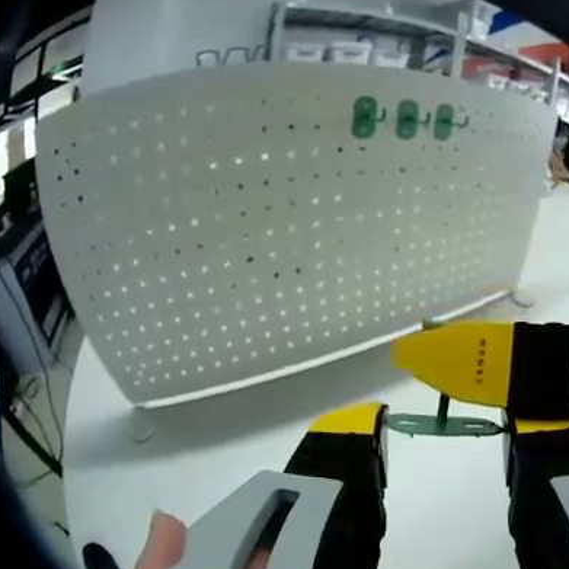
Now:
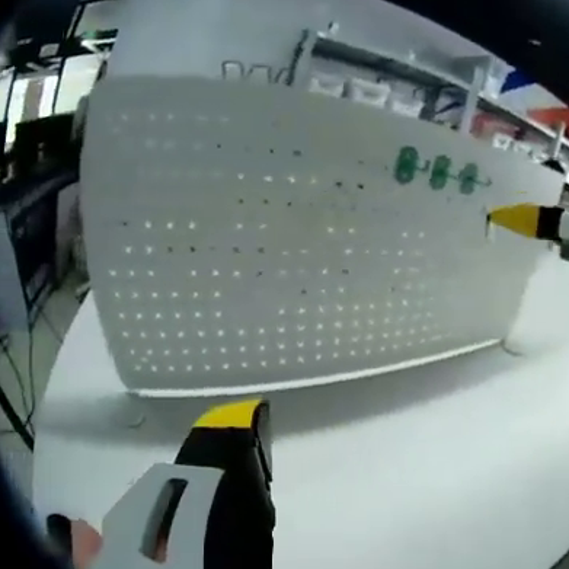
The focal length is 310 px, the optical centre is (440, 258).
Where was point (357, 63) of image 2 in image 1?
[334, 26]
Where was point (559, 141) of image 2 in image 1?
[556, 77]
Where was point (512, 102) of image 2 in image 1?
[503, 42]
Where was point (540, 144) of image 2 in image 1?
[537, 82]
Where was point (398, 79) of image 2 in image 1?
[379, 35]
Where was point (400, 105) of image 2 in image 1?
[385, 59]
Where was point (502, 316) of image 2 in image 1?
[512, 264]
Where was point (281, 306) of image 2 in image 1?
[278, 289]
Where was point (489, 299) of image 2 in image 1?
[500, 246]
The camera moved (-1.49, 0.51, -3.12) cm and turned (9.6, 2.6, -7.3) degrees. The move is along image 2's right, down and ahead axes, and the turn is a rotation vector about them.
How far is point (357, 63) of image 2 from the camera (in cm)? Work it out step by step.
In image 1: (334, 26)
Lens distortion: too large to triangulate
Depth by eye ≈ 218.7 cm
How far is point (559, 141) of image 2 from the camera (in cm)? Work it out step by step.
In image 1: (556, 77)
Lens distortion: too large to triangulate
Depth by eye ≈ 351.0 cm
